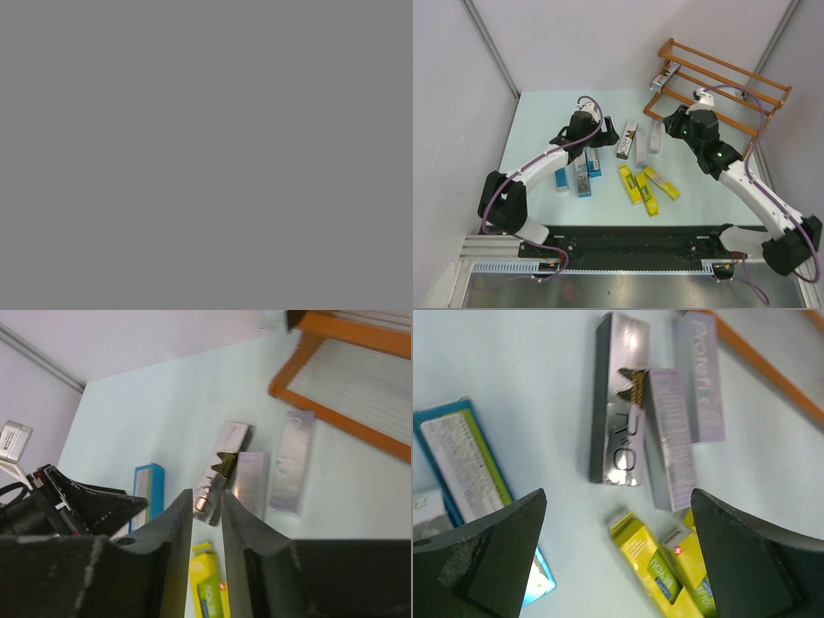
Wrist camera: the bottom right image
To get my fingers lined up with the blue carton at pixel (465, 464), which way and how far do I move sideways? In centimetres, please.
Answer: Looks like 12 centimetres left.
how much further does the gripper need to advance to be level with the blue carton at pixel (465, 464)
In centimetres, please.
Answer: Looks like 5 centimetres.
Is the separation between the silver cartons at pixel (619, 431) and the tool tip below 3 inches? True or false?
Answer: False.
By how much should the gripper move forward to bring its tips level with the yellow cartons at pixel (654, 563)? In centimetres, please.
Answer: 2 centimetres in the pointing direction.
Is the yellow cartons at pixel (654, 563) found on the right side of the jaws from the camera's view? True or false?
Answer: True.
